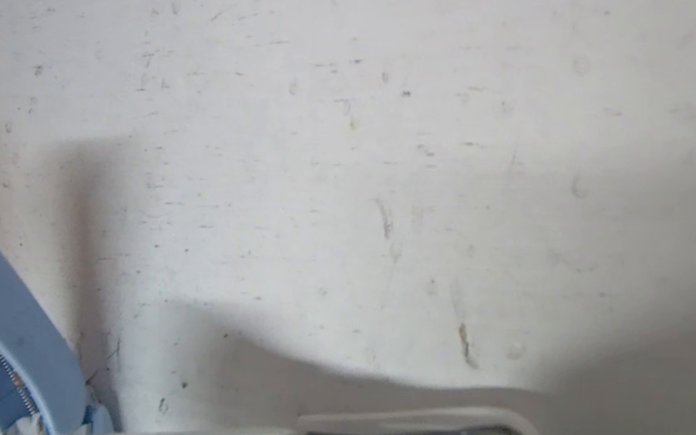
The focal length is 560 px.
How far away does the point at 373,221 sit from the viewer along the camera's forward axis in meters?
0.127

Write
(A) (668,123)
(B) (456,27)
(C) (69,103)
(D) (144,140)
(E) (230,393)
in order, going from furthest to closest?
(C) (69,103) > (D) (144,140) > (E) (230,393) > (B) (456,27) > (A) (668,123)

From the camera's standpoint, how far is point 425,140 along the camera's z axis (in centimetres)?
12.0

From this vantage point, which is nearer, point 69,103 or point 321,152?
point 321,152

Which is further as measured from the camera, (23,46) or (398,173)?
(23,46)

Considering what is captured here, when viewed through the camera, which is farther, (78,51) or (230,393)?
(78,51)

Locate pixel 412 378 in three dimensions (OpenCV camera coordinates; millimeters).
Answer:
(15, 32, 121)

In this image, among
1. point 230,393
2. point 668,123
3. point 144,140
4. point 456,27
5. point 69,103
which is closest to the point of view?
point 668,123

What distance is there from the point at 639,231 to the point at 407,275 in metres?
0.049

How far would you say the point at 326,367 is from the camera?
13.4 centimetres

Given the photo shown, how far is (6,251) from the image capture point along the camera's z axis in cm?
20.9

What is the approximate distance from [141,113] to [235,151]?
3.8 cm

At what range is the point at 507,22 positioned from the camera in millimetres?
110

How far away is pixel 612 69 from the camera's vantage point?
9.7cm

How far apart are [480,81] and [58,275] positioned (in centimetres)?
14.2

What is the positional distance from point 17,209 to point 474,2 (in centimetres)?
16.2

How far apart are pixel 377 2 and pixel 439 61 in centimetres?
2.2

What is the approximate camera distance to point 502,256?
110 millimetres

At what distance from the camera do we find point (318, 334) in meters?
0.135

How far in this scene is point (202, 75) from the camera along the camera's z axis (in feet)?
0.525

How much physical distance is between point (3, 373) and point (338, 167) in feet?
0.338

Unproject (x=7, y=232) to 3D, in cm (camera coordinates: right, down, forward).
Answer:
(-10.4, 0.3, 20.9)

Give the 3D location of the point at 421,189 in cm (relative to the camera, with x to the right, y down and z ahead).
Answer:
(1.7, -0.6, 12.1)
